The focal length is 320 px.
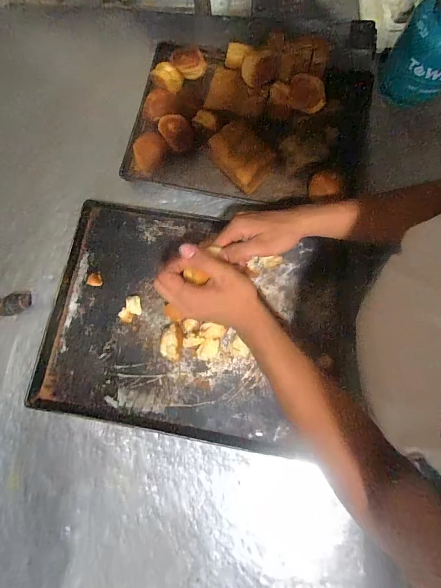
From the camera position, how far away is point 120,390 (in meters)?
0.56

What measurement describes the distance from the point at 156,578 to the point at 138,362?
30.1 cm

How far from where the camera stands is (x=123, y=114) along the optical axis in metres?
0.89

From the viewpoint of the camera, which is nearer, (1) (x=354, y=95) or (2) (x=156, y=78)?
(1) (x=354, y=95)

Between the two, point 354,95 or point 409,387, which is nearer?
point 409,387

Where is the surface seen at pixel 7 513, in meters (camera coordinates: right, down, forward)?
(-0.318, 0.317, 0.578)

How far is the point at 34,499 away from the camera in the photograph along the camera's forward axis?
57.8 cm

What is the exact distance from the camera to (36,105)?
2.684 ft

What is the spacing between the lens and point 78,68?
774mm

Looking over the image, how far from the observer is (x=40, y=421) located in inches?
22.77

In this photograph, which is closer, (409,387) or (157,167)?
(409,387)

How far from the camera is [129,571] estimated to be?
565mm

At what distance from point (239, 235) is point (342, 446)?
25.9 centimetres

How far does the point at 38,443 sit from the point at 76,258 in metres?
0.30

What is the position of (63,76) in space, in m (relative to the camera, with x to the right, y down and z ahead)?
(-0.408, -0.574, 0.781)

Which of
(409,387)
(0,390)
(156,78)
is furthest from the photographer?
(0,390)

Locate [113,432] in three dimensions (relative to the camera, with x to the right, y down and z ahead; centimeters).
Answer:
(-16.6, 20.7, 57.2)

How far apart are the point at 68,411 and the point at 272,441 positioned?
319 mm

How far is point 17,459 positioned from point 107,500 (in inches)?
6.19

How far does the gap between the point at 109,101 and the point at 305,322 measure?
2.709 ft

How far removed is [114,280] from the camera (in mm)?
579

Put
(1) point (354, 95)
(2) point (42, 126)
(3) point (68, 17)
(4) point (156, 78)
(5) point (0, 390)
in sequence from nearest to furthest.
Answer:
(1) point (354, 95)
(4) point (156, 78)
(5) point (0, 390)
(3) point (68, 17)
(2) point (42, 126)

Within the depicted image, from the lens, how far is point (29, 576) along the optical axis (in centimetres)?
58.2
